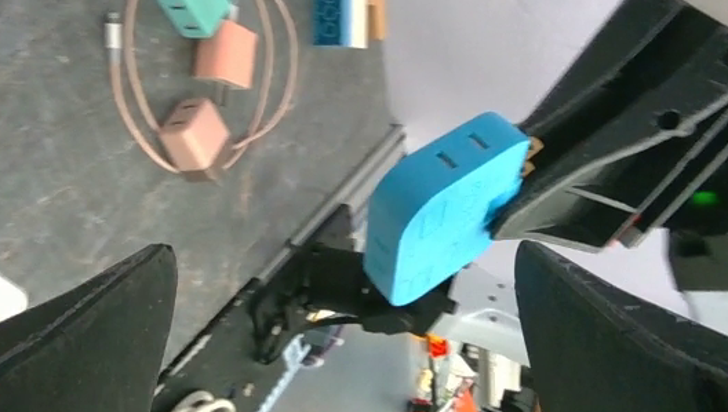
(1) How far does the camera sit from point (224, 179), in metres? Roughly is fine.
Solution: 0.47 m
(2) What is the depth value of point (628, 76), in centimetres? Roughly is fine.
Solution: 25 cm
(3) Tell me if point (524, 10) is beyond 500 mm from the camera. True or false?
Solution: True
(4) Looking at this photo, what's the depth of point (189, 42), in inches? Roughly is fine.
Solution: 16 in
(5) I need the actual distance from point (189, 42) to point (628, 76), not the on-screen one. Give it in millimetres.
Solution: 291 mm
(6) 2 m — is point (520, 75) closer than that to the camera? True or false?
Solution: True
